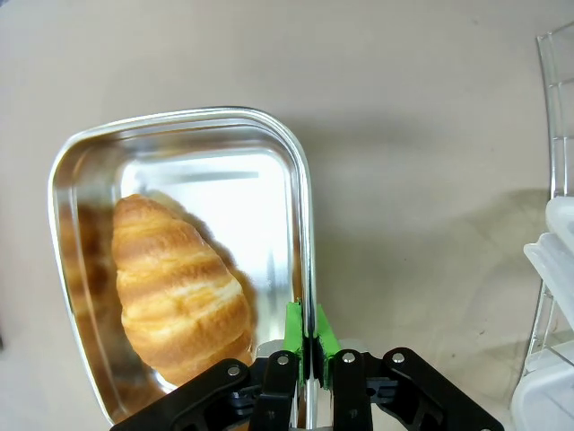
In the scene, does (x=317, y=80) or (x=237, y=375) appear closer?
(x=237, y=375)

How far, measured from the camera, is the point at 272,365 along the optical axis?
0.356 feet

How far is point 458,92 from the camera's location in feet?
0.551

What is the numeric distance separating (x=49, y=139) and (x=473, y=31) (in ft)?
0.995

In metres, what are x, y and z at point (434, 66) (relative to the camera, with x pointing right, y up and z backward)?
(0.089, 0.094, -0.167)

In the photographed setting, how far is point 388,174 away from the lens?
0.590 feet

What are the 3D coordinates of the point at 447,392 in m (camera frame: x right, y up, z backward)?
(0.053, -0.056, -0.088)

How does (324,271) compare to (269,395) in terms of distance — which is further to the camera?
(324,271)

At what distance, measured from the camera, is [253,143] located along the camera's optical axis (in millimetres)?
169

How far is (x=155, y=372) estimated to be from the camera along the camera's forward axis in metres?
0.193

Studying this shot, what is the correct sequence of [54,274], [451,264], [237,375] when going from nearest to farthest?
[237,375], [451,264], [54,274]

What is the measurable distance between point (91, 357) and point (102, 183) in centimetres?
10.2

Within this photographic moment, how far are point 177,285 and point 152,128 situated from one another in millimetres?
78

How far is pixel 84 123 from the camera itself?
18.6 cm

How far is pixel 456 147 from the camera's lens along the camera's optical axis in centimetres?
17.4

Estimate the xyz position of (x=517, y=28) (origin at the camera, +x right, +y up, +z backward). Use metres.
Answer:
(0.159, 0.135, -0.155)

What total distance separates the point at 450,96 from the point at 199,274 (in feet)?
0.573

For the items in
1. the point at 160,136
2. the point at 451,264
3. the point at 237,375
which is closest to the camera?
the point at 237,375

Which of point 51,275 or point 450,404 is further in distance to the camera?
point 51,275

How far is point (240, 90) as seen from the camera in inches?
6.98

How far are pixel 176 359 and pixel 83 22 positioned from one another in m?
0.237

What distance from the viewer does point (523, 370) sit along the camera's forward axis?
19.5 centimetres

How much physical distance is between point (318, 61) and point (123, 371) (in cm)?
22.3
